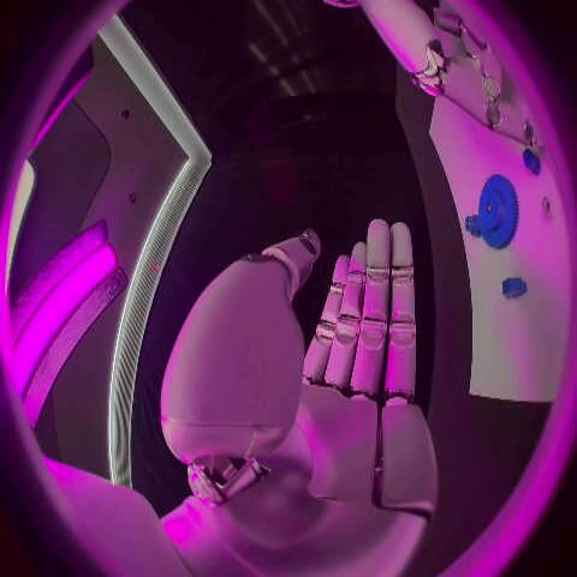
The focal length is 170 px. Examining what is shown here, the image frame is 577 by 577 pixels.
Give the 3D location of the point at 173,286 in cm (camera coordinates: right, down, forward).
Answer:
(-94.3, -1.3, 112.0)

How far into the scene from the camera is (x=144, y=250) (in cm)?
107.3

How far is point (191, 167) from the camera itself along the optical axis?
1400mm

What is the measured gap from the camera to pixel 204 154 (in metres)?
1.518

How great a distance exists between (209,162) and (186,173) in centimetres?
34.0

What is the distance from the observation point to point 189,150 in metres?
1.355

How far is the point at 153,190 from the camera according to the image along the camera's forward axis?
1.106 meters

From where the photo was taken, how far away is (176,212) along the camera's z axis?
1296 mm

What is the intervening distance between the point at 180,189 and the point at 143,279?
0.804m

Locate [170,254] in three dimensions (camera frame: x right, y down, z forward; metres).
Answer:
(-1.136, -0.261, 1.280)

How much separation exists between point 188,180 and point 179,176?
10.3cm

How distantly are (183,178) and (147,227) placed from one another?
0.565 metres

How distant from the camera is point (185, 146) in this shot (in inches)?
51.56

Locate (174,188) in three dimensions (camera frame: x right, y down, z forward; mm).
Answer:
(-1155, -808, 1269)

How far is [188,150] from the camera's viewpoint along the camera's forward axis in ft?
4.408

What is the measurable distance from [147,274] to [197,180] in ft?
3.140

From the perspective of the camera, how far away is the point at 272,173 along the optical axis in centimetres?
108.0
